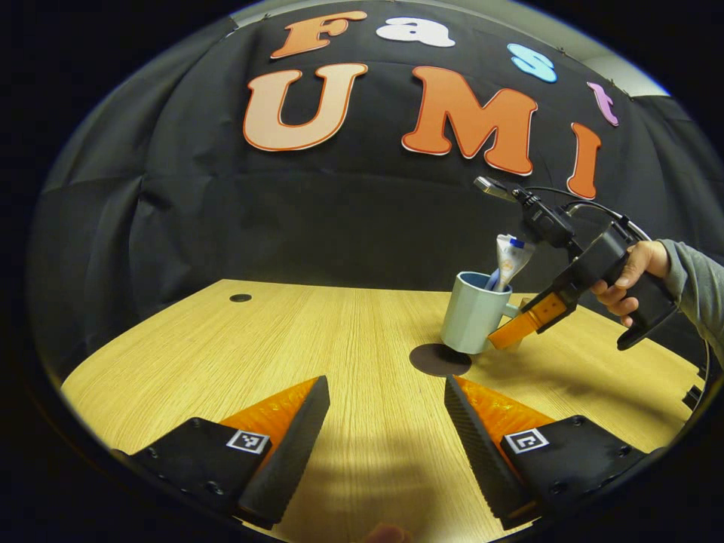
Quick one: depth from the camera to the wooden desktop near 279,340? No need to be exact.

0.36 meters.

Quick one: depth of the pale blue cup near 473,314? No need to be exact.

0.28 meters.

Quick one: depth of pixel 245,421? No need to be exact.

0.08 meters.

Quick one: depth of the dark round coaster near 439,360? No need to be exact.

0.32 meters.

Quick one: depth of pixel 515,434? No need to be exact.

0.06 meters.

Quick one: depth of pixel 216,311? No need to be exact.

0.44 meters.

